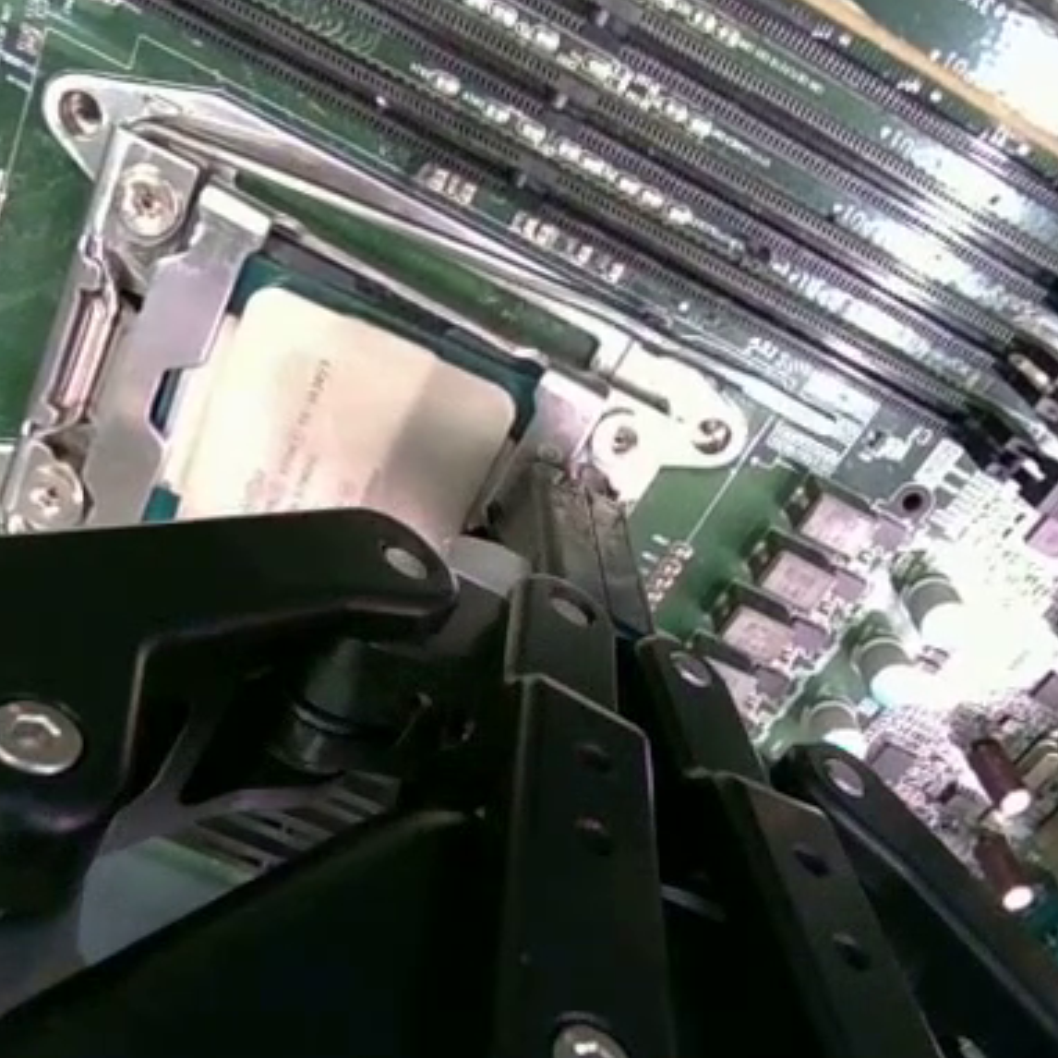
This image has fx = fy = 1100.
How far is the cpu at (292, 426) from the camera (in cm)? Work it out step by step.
Actual span ≈ 4.3 cm
Opposite edges: (186, 384), (474, 499)
Apparent span = √((474 - 186)² + (499 - 384)²) = 310 px
Distance = focal length · actual span / apparent span = 1100 · 4.3 / 310 = 15.3 cm
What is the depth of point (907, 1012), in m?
0.08
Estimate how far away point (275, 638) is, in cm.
10.0
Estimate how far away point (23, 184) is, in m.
0.14
